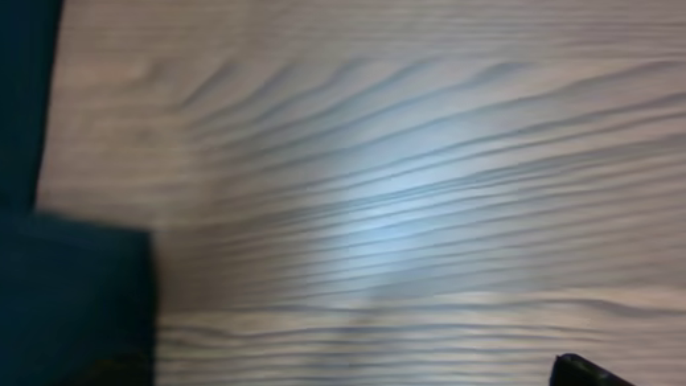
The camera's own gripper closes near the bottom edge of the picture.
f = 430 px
**Question:** Along the line the hand is pointing, how far ahead of the fingertips does the garment at (41, 282) lie, in millimeters?
**Answer:** roughly 92 mm

**Question:** Tell me the sideways offset of the garment at (41, 282) relative to the end effector. Measure in millimeters.
**Answer:** 142 mm left

